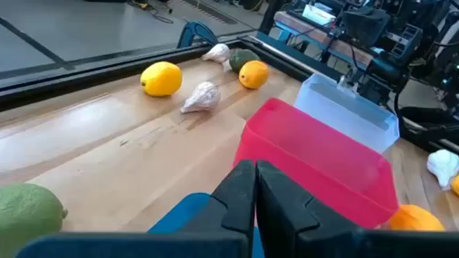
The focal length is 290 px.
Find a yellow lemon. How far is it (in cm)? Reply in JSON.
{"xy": [253, 75], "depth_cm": 57.2}
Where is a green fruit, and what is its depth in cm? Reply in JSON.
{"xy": [15, 213], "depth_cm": 18.5}
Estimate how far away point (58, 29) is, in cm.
245.6
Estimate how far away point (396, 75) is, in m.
0.641
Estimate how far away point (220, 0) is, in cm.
575.1
